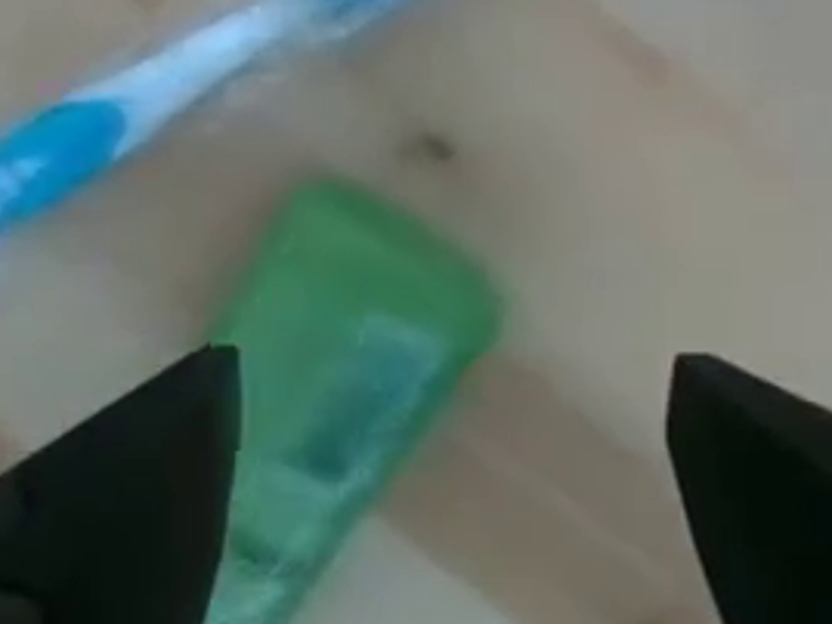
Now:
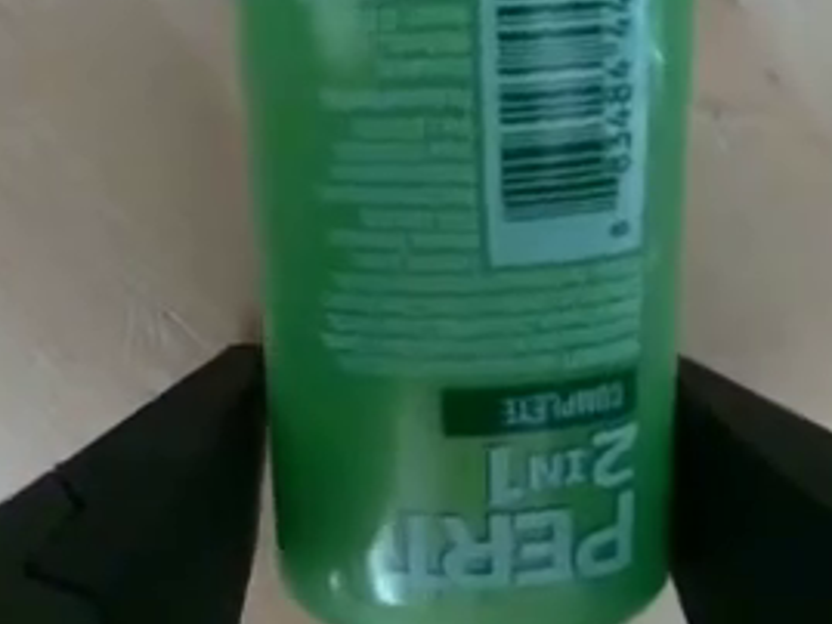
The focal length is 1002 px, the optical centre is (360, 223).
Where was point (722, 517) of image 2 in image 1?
on the gripper
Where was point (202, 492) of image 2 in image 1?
on the gripper
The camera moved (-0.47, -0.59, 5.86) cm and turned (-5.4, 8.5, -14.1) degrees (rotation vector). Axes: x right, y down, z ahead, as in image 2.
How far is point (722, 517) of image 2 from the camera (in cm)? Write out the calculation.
In image 1: it moves with the camera, so can't triangulate
Estimated depth ≈ 8.4 cm
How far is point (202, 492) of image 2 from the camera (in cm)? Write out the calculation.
In image 1: it moves with the camera, so can't triangulate
Estimated depth ≈ 7.8 cm
